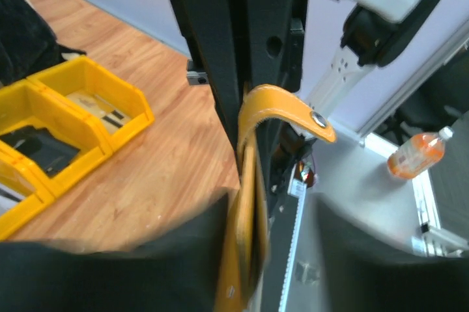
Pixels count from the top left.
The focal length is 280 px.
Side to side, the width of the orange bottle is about 4.0 inches.
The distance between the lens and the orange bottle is 32.3 inches.
